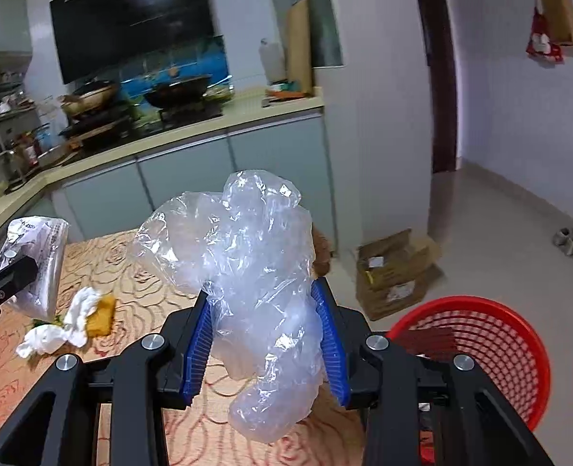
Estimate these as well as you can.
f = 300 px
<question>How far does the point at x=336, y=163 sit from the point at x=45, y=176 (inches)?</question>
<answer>46.9</answer>
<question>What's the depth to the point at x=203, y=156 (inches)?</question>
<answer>41.2</answer>
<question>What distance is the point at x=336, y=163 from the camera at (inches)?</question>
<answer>44.0</answer>
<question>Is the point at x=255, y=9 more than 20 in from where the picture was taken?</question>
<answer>Yes</answer>
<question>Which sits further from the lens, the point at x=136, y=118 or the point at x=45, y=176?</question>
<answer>point at x=136, y=118</answer>
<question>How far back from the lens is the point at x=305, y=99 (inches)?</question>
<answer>40.9</answer>
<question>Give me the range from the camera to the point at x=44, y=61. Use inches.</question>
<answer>39.7</answer>
